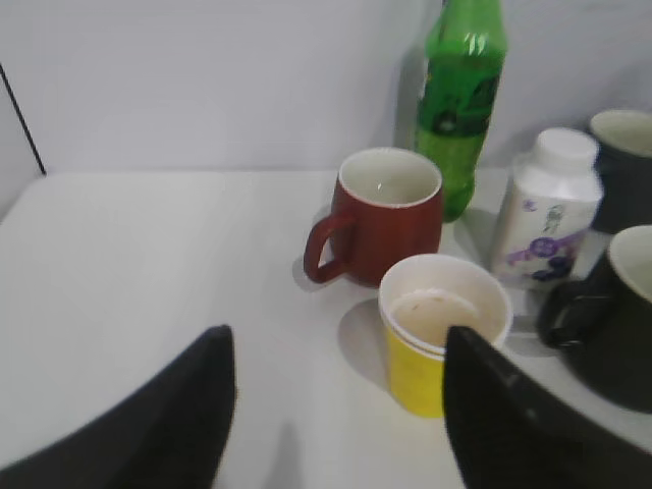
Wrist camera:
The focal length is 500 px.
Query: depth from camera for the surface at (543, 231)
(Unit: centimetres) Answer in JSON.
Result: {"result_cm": 36.0}
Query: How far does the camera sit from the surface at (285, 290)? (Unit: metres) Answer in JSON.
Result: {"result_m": 0.398}
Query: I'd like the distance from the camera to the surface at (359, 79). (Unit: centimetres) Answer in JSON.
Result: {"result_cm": 47.7}
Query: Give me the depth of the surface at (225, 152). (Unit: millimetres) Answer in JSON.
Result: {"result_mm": 523}
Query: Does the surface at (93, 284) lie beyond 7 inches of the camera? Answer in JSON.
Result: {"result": true}
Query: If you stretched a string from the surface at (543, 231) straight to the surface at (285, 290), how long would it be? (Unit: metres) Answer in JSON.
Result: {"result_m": 0.197}
